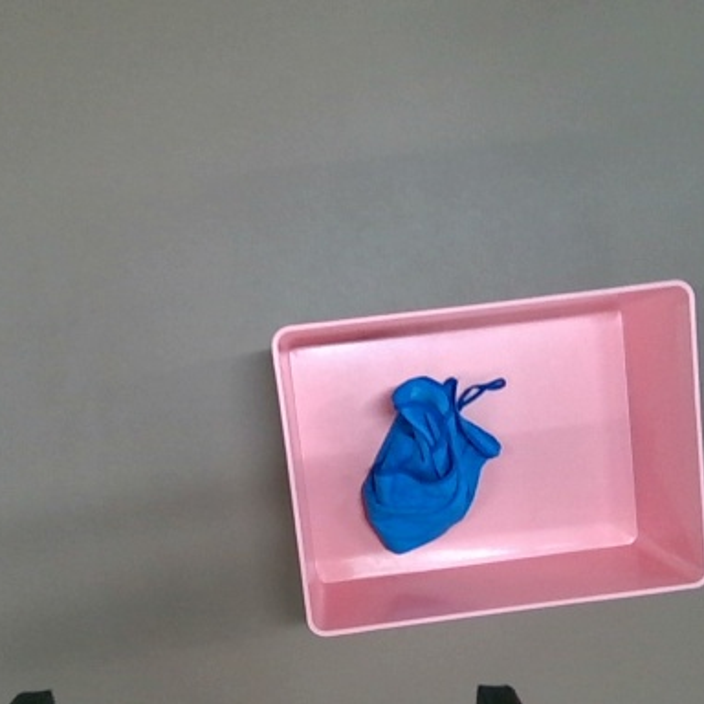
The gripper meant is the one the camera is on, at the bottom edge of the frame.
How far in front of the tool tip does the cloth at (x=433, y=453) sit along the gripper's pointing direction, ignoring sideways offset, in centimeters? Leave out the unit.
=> 43.0
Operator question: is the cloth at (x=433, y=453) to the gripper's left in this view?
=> no
